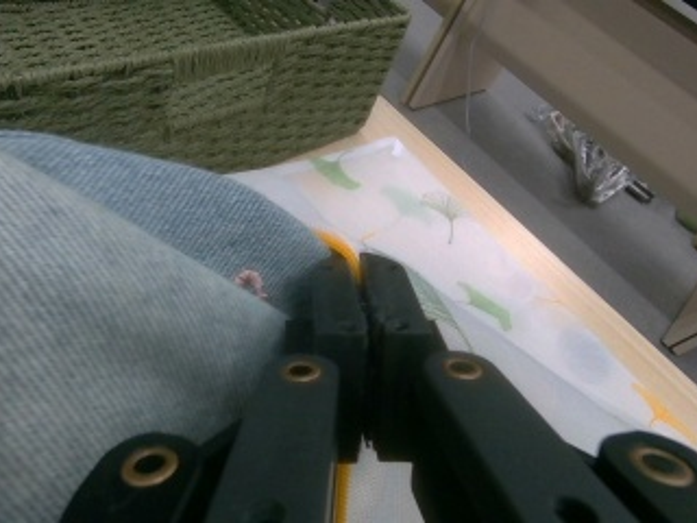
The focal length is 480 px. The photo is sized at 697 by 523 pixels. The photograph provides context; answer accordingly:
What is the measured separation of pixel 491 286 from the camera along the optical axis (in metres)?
0.417

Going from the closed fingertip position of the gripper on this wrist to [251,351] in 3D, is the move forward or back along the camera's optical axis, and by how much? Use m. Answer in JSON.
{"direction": "back", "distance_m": 0.026}

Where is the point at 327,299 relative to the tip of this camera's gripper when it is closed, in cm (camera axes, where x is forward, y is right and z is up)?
(-2.6, -0.4, 0.0)

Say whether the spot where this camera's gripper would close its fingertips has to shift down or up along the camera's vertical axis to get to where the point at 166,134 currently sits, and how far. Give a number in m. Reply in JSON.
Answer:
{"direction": "up", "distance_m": 0.087}

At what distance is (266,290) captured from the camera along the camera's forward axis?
0.099m

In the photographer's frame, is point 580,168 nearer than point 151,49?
No

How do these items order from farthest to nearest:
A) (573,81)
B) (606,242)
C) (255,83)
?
(606,242) > (573,81) > (255,83)

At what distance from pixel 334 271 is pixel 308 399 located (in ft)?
0.132

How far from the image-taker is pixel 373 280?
0.313 ft

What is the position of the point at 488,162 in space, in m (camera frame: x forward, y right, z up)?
(1.900, 0.545, 0.388)

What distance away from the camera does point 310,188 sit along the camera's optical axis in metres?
0.403

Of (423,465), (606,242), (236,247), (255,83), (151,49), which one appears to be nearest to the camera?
(423,465)

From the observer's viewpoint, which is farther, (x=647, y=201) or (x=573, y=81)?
(x=647, y=201)

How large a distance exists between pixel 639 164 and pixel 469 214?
1.273m

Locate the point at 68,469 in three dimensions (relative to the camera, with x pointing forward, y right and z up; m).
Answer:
(0.070, -0.044, -0.033)

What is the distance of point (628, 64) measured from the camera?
137.7 centimetres

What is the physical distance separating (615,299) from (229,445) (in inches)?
73.42

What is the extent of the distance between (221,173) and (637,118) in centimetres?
144.9

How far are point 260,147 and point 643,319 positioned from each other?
170.2 centimetres

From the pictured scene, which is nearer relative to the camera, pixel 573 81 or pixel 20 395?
pixel 20 395

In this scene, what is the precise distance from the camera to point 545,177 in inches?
78.22

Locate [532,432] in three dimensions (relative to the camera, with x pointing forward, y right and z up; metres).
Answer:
(0.057, 0.022, -0.020)

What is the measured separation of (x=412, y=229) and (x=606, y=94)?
132.4 cm

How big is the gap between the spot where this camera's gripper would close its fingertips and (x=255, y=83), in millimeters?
249

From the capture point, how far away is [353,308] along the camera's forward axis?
0.085 meters

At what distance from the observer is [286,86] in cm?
34.4

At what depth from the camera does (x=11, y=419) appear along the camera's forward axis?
73mm
